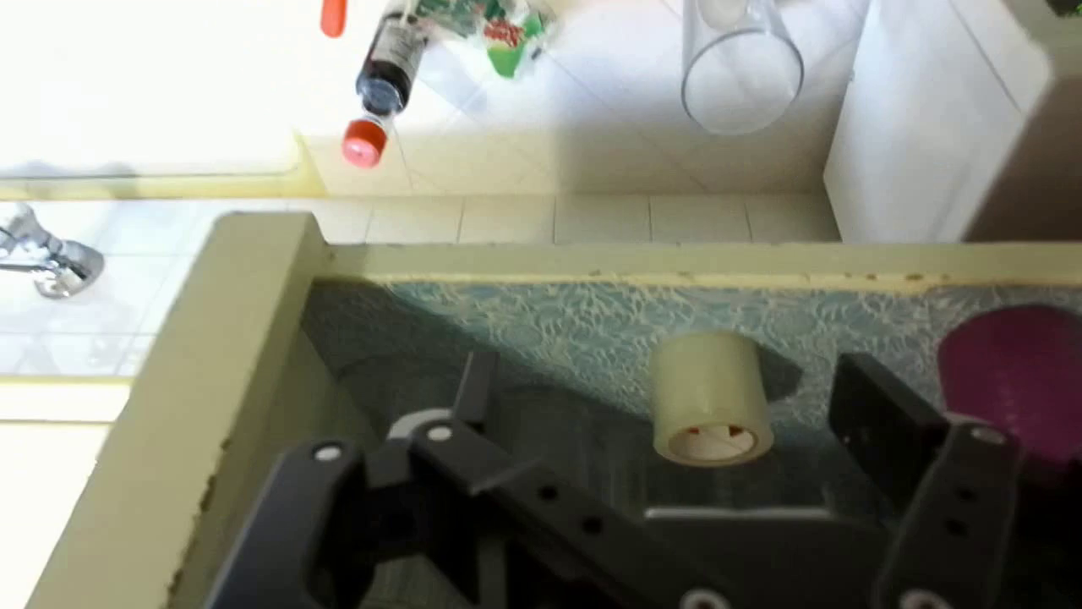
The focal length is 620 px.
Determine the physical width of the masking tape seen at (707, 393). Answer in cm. About 5.8 centimeters.
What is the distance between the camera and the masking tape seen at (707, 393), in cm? Its depth is about 30.5 centimeters.
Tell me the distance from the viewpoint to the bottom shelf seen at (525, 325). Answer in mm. 316 millimeters from the camera.
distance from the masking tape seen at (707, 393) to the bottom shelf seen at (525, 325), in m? Just about 0.097 meters.
